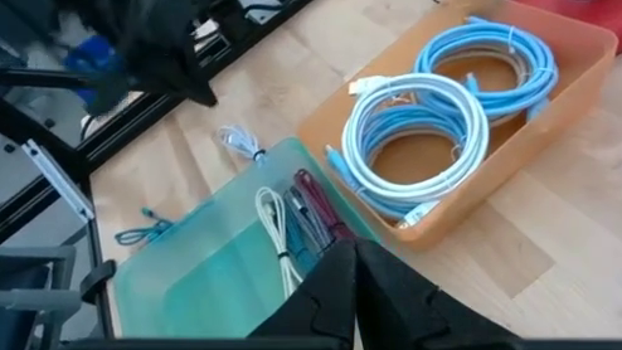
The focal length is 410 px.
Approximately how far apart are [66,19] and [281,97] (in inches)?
12.71

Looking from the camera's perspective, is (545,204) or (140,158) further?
(140,158)

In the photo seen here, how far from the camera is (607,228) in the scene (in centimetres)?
32.9

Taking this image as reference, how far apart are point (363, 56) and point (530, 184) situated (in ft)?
0.970

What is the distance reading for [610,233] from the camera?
326mm

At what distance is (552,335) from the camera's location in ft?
1.002

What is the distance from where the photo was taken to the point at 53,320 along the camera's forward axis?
3.741 feet

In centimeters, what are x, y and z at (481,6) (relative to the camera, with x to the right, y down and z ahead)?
(19.0, -18.7, 45.7)

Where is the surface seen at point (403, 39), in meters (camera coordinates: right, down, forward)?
(0.103, -0.151, 0.459)

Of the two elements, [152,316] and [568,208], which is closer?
[568,208]

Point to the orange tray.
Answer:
[563,82]

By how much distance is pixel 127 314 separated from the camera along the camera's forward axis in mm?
439

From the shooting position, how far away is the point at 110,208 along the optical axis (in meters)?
0.637

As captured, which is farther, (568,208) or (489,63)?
(489,63)

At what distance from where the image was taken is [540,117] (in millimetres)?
339

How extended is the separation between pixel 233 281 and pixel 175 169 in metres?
0.236

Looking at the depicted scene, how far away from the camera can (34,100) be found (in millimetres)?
3152

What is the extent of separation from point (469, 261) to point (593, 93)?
19.3 centimetres
